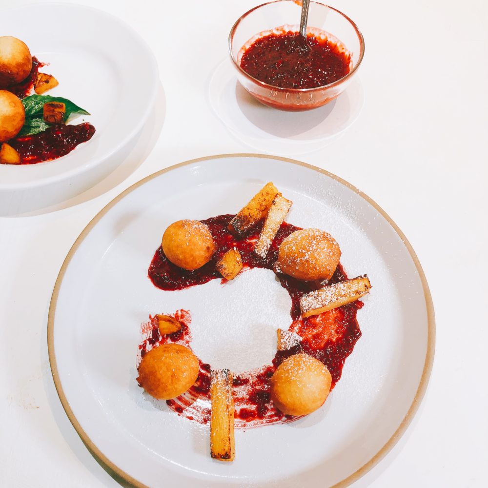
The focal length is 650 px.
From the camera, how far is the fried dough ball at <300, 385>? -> 42.1cm
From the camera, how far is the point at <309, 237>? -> 46.8cm
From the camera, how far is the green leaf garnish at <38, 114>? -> 55.1cm
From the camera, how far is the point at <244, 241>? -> 50.2cm
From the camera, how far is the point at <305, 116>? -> 57.8cm
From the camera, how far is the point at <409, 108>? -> 59.7cm
